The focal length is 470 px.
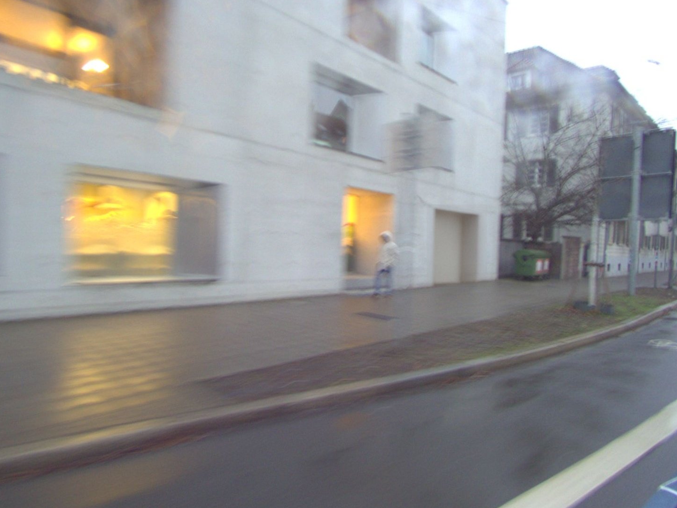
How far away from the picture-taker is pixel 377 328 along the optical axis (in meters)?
8.57

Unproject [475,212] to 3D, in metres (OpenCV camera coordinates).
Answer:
(5.63, -1.67, 19.91)

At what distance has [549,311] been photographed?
11887 millimetres

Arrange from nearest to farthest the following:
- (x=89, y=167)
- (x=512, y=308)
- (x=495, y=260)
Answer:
(x=89, y=167), (x=512, y=308), (x=495, y=260)

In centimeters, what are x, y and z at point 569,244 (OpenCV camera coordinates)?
(1158, -46, 2457)

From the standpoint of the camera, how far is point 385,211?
15.8m

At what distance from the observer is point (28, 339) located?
6227mm

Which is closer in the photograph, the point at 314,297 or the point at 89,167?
the point at 89,167

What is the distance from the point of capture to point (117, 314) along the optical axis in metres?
8.56

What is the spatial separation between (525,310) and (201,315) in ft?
26.0

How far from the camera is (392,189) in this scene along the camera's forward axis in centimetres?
1541

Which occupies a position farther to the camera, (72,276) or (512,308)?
(512,308)

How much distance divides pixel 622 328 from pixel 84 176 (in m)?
11.2

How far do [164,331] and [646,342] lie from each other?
8365 millimetres

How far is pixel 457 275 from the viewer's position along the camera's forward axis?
62.2 feet

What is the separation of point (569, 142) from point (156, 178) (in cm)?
2766

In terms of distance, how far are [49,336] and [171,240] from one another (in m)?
3.79

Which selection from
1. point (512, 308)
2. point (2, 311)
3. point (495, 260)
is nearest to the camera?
point (2, 311)

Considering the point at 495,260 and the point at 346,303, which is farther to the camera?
the point at 495,260

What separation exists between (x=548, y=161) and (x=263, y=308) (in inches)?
849

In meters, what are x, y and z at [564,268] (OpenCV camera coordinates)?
(11.46, 0.73, 24.85)

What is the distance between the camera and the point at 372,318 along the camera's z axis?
951cm

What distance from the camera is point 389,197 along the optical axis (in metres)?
15.7
